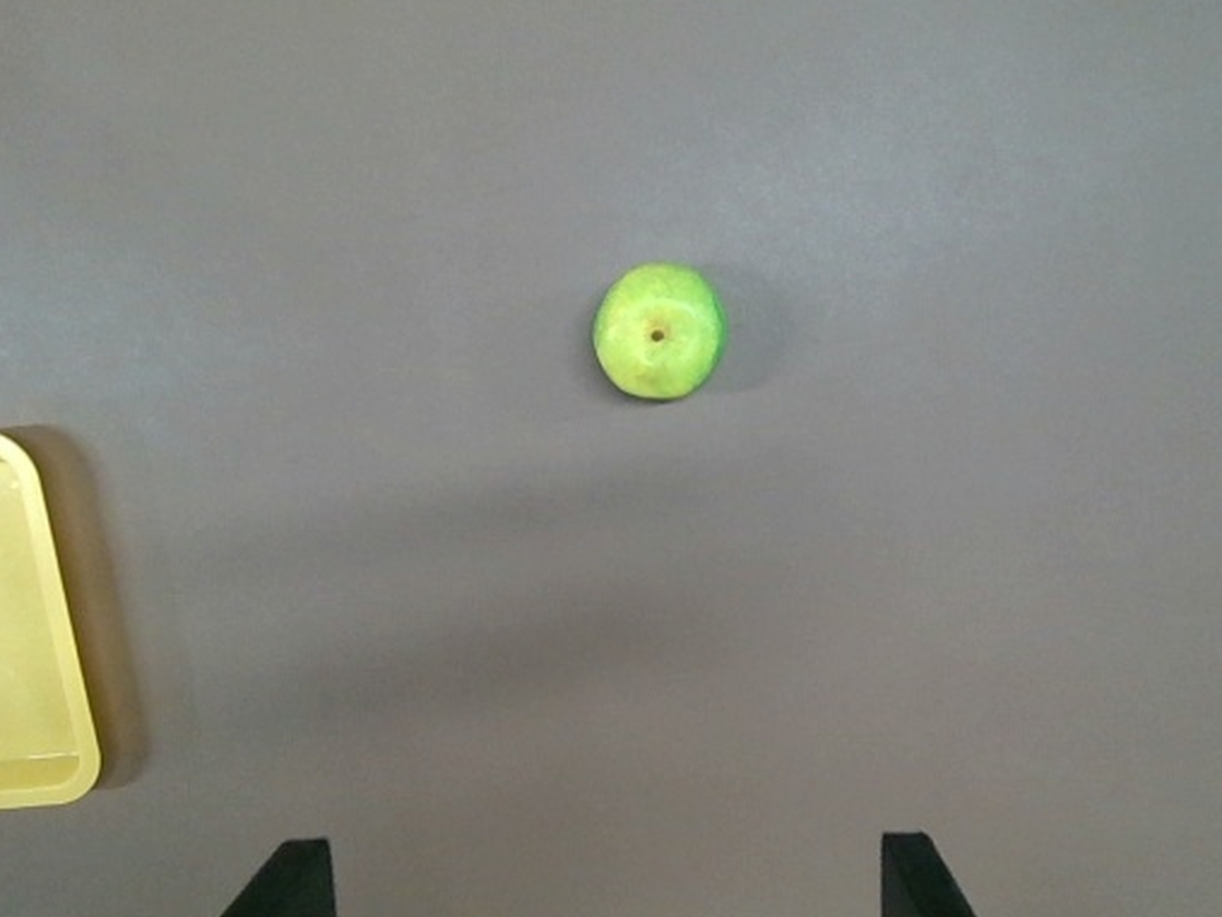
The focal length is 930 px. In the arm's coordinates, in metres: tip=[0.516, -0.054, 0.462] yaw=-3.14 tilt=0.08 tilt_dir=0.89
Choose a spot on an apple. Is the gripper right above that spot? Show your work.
Apple: at (660, 330)
Going straight down, the gripper lands at: (682, 480)
Gap right in the picture ≈ -0.011 m
Gap up in the picture ≈ 0.096 m
Picture right, in the arm's axes = (cos(yaw), sin(yaw)) = (cos(-3.14), sin(-3.14)) = (-1.000, -0.002)
Picture up, in the arm's axes = (-sin(yaw), cos(yaw)) = (0.002, -1.000)
Move = gap right · picture right + gap up · picture up = -0.011 · (-1.000, -0.002) + 0.096 · (0.002, -1.000) = (0.011, -0.096) m
Goal = tip + move = (0.516, -0.054) + (0.011, -0.096) = (0.527, -0.150) m
Distance to move = √(0.011² + (-0.096)²) = 0.097 m
Lined up (within 0.02 m)? 0.097 ≥ 0.02, so no
